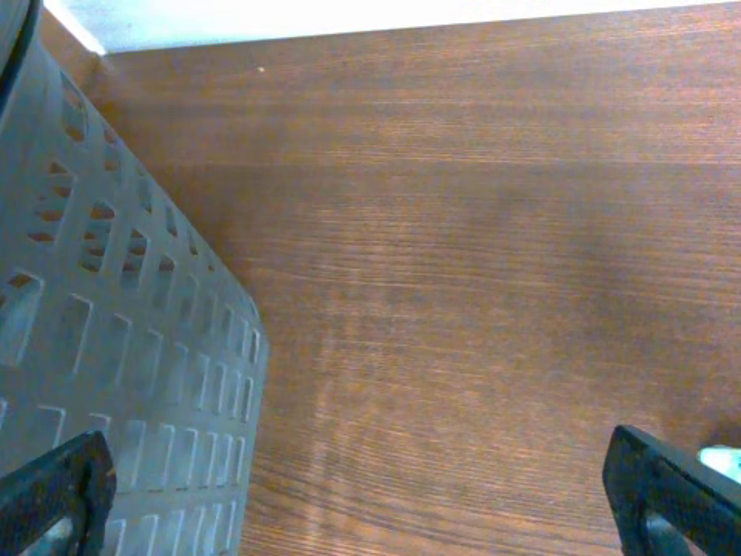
The side offset from the fingertips to the grey perforated basket at (77, 329) works out to ninety-three millimetres left.
Measured along the approach axis, the fingertips are short of the grey perforated basket at (77, 329) by sixty-nine millimetres.
